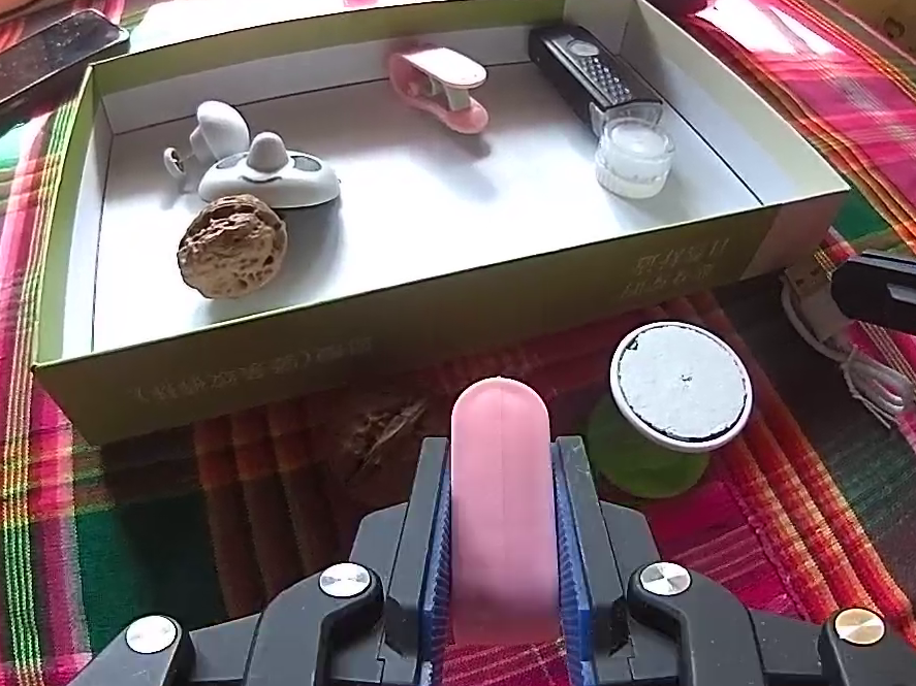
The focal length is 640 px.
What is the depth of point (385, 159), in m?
0.224
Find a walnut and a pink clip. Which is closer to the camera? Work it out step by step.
Walnut: pixel (231, 249), depth ~ 15.5 cm
Pink clip: pixel (433, 80), depth ~ 23.6 cm
Comparison: 15.5 < 23.6
Answer: walnut
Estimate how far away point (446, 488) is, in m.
0.103
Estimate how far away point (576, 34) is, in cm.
26.0
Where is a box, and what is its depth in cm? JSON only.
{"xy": [455, 243], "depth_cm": 20.1}
